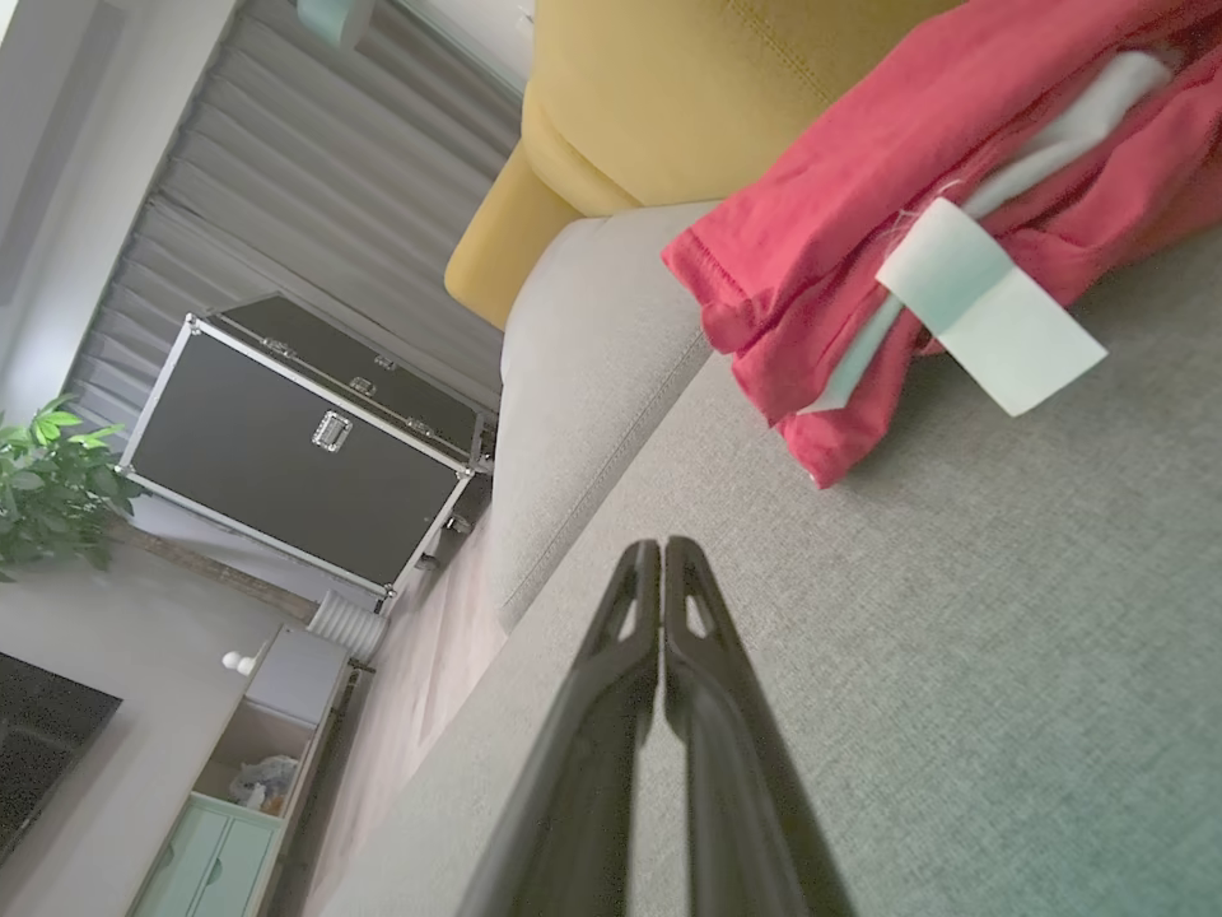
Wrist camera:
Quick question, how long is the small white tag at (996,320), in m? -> 0.056 m
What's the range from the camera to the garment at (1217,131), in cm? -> 14.2 cm
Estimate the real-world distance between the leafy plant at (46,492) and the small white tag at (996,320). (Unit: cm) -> 369.0 cm
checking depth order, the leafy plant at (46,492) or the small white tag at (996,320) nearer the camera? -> The small white tag
